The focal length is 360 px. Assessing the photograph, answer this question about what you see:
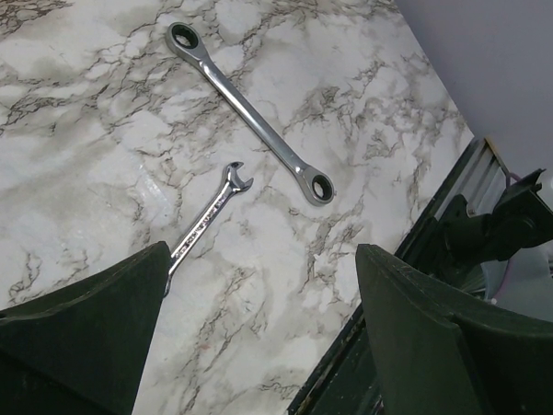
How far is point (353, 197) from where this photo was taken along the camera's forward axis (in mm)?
428

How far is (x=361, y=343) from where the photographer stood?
369 millimetres

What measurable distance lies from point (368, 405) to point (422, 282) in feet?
1.014

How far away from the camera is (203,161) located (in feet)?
1.062

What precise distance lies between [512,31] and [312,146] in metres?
0.450

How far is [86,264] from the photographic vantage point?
0.811 ft

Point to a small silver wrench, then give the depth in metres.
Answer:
(209, 218), 0.306 metres

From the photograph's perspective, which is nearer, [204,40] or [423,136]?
[204,40]

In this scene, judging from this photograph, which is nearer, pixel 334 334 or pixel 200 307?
pixel 200 307

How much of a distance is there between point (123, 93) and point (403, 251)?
35.8 cm

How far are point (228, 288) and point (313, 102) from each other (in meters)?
0.250

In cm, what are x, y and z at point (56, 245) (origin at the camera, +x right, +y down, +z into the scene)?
(-14.7, 2.5, 24.0)

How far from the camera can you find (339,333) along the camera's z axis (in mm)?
356

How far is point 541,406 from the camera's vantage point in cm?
5.2

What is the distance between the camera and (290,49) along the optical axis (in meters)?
0.439

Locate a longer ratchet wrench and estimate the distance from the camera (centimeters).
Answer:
[250, 112], 36.2 centimeters

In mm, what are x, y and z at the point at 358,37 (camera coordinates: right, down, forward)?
(123, -256, 539)

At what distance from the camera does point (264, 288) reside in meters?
0.322

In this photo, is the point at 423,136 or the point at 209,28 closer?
the point at 209,28
